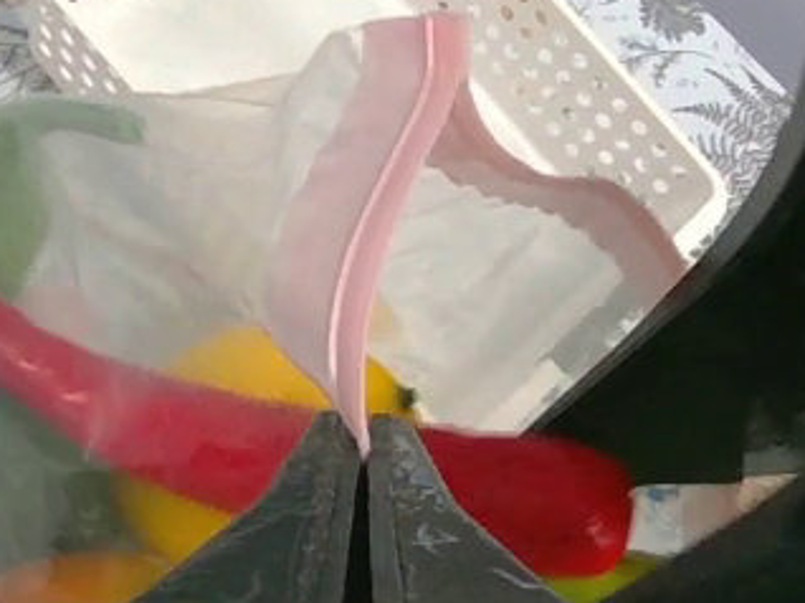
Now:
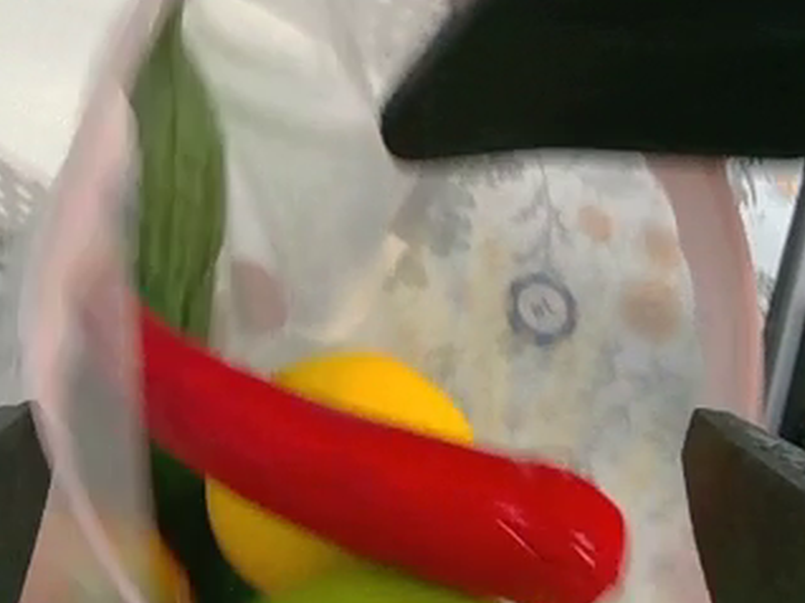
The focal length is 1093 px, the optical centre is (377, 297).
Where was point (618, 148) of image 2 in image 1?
moved
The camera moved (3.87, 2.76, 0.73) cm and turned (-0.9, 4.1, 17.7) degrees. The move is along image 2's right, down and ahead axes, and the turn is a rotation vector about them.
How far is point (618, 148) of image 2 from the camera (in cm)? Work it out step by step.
Match in image 1: it moved, so can't triangulate
Estimated depth ≈ 19.5 cm
